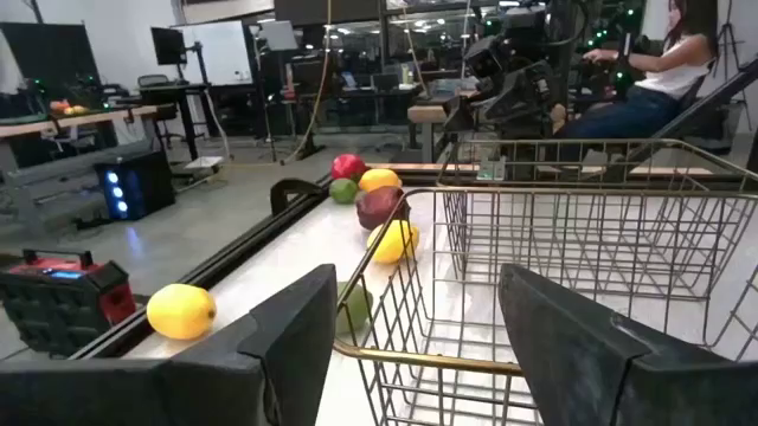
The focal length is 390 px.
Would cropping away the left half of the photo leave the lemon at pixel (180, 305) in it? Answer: no
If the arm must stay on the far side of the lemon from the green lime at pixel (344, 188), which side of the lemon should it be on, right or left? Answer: left
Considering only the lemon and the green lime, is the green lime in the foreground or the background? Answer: the background
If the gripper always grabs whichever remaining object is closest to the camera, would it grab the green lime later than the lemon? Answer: yes
